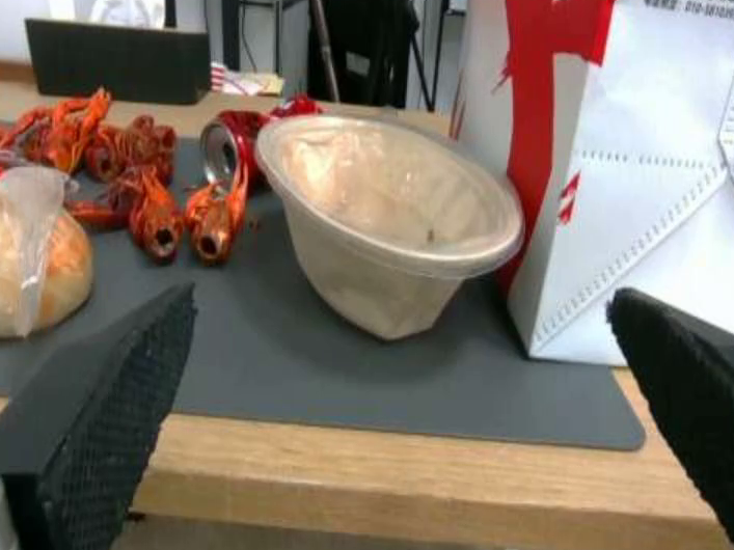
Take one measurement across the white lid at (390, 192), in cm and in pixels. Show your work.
Actual size ≈ 17.0 cm
Endpoints: (257, 148), (522, 237)
Size in the image = √((522 - 257)² + (237 - 148)²) = 280 px
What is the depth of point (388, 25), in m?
2.116
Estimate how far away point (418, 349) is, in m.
0.306
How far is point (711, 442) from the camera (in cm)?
8.9
